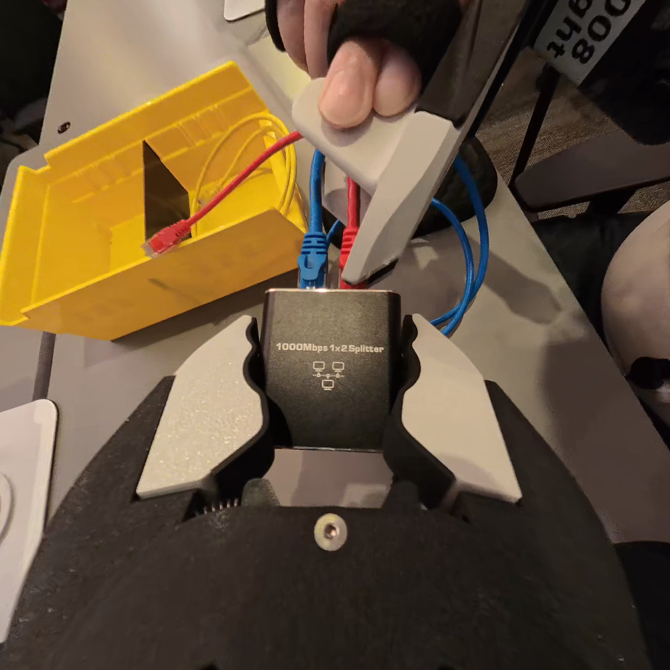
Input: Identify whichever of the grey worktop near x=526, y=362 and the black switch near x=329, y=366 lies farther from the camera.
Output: The grey worktop
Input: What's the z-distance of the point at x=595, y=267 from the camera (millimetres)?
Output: 379 millimetres
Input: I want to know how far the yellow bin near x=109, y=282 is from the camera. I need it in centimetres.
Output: 24.7 centimetres
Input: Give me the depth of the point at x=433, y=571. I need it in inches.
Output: 1.8 inches
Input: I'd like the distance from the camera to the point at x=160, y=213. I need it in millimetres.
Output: 319 millimetres
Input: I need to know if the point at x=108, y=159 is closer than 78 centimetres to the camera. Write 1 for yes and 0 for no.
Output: 1
